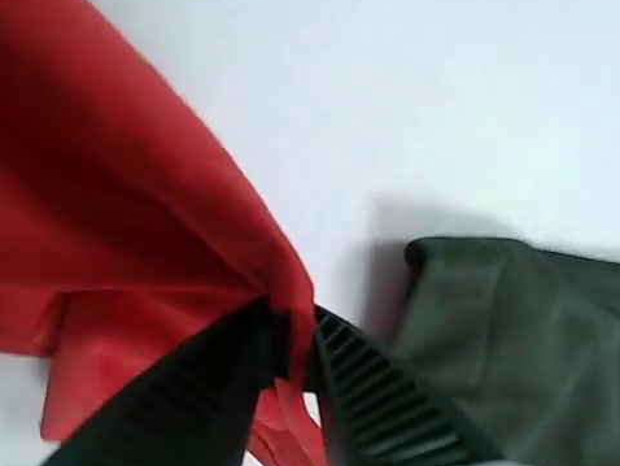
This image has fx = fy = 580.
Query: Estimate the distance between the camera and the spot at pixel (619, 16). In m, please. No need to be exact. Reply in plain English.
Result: The depth is 0.29 meters.
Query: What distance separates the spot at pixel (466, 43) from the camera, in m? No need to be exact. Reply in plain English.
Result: It's roughly 0.28 meters from the lens.
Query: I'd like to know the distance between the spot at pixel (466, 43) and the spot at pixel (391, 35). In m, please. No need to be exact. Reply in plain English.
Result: Best guess: 0.04 meters.
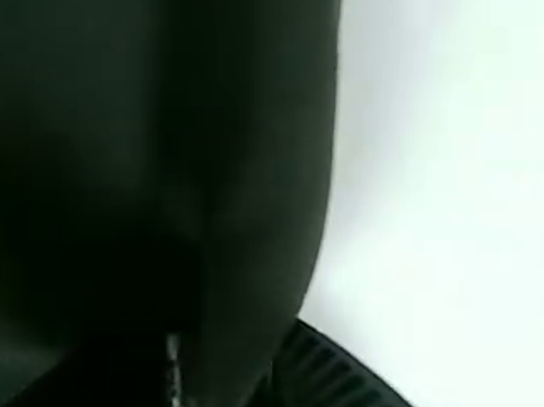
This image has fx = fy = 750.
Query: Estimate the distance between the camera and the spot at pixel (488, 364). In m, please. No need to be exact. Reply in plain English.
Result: The depth is 0.14 meters.
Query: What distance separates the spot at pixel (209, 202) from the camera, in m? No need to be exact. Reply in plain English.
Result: It's roughly 0.12 meters from the lens.
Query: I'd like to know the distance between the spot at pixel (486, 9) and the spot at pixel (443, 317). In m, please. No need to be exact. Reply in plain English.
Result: Best guess: 0.05 meters.
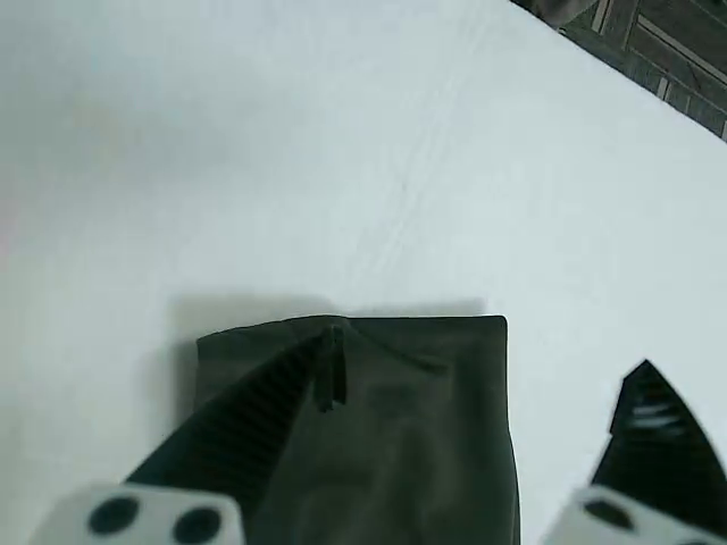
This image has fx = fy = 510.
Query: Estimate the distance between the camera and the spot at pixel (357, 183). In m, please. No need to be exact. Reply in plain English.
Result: The depth is 0.26 meters.
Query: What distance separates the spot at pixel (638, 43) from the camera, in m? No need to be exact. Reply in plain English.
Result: It's roughly 1.21 meters from the lens.
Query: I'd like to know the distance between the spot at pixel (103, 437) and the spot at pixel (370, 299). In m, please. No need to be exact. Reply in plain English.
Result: Best guess: 0.13 meters.
